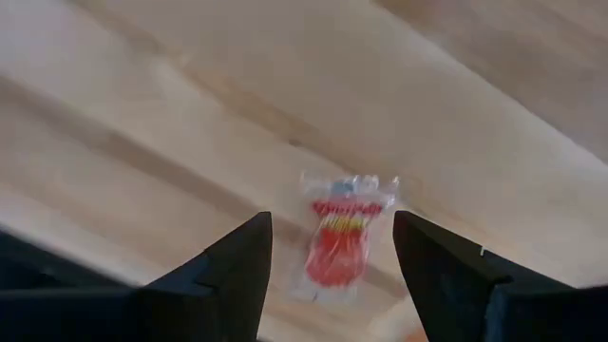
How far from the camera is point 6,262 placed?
0.164m

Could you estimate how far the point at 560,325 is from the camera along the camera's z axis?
0.045 meters

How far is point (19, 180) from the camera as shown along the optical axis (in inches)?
5.50

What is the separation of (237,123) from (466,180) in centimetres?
8.7

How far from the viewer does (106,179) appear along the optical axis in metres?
0.134

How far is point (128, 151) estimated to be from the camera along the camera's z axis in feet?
0.409

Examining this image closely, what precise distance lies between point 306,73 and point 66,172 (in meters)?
0.116

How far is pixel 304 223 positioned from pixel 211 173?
4.4 centimetres

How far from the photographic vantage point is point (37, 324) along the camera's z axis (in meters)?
0.035

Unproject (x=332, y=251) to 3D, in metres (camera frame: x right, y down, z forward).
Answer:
(0.010, 0.034, 0.131)

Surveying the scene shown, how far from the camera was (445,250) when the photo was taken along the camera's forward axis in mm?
75

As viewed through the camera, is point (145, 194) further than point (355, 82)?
Yes

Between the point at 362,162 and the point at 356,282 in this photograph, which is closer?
the point at 362,162

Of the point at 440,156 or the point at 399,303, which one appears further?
the point at 399,303

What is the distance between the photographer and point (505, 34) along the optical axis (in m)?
0.088

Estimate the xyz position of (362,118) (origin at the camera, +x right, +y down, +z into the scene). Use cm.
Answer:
(1.8, -1.8, 10.6)

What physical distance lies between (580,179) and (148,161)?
0.164 m
